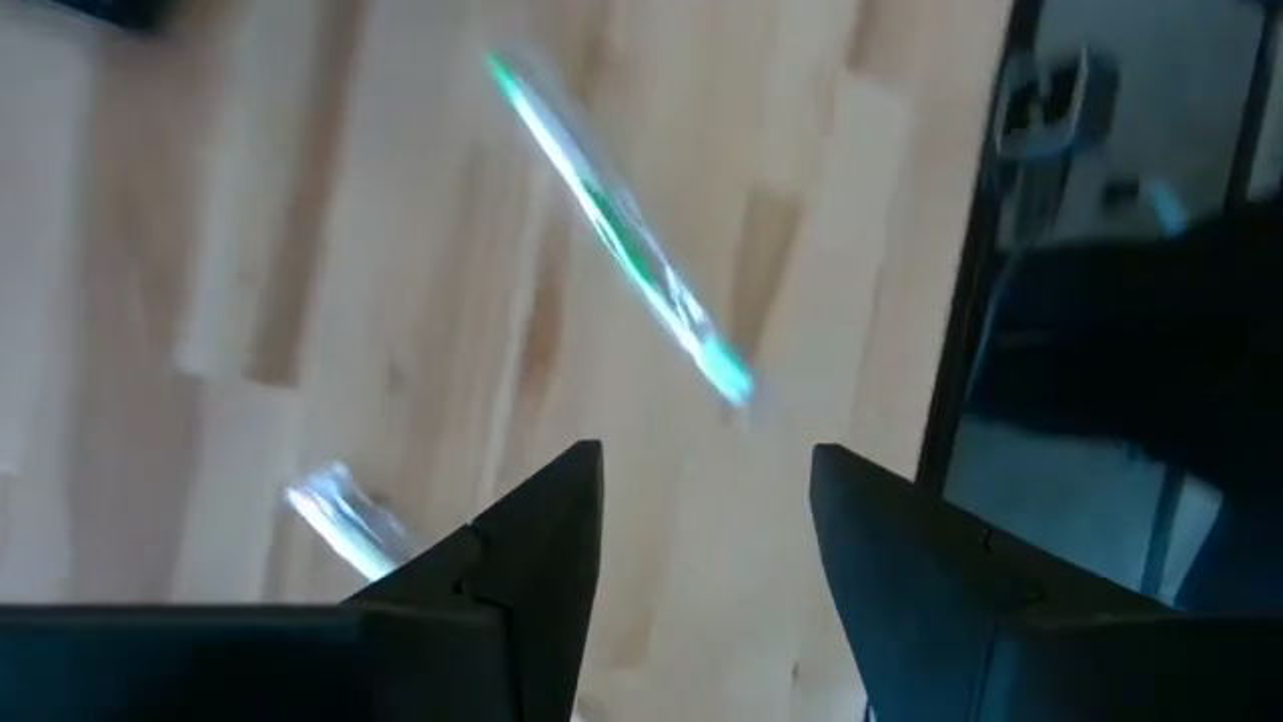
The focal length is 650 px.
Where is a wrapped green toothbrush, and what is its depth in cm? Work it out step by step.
Location: (624, 225)
Edges: (505, 49), (743, 403)
Span in pixels = sqrt((743 - 505)**2 + (403 - 49)**2) = 427 px
True span ~ 19.3 cm
Distance from the camera = focal length * true span / span in pixels = 650 * 19.3 / 427 = 29.4 cm
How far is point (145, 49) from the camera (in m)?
0.240
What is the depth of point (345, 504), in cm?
27.3
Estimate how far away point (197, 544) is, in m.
0.260
